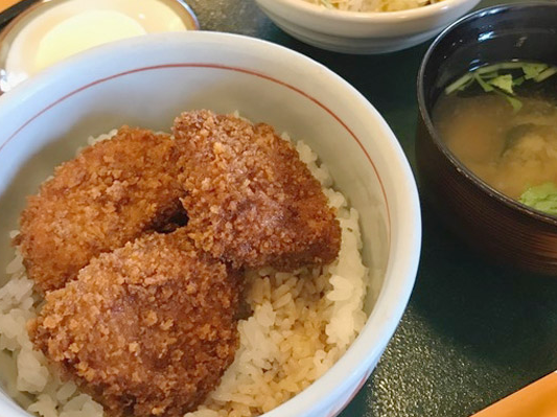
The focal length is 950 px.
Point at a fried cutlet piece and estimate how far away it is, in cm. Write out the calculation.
Location: (251, 195)
Endpoints: (176, 120), (326, 262)
Apparent size = √((326 − 176)² + (262 − 120)²) = 207 px
True size ≈ 6.7 cm
Depth = focal length × true size / apparent size = 950 × 6.7 / 207 = 30.7 cm
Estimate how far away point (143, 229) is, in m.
0.315
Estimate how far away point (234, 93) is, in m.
0.338
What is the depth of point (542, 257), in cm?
31.4
